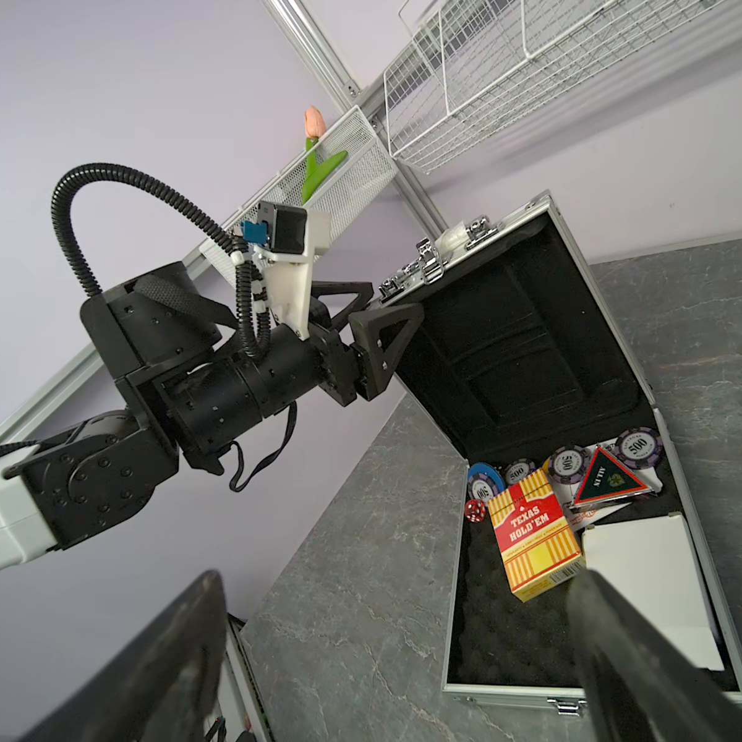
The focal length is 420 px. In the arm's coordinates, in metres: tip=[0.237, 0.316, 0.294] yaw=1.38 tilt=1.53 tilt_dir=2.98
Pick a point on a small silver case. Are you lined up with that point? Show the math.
Small silver case: pixel (505, 335)
Going straight down, the gripper lands: below the image
Gap right in the image: about 0.031 m
Gap up in the image: about 0.255 m
Image right, in the arm's axes = (cos(yaw), sin(yaw)) = (cos(1.38), sin(1.38)) = (0.190, 0.982)
Image up, in the arm's axes = (-sin(yaw), cos(yaw)) = (-0.982, 0.190)
Move = gap right * image right + gap up * image up = 0.031 * (0.190, 0.982) + 0.255 * (-0.982, 0.190) = (-0.245, 0.079) m
Target = tip + move = (0.237, 0.316) + (-0.245, 0.079) = (-0.008, 0.395) m
Distance to move = sqrt((-0.245)^2 + 0.079^2) = 0.257 m
Lined up (within 0.02 m)? 0.257 >= 0.02, so no
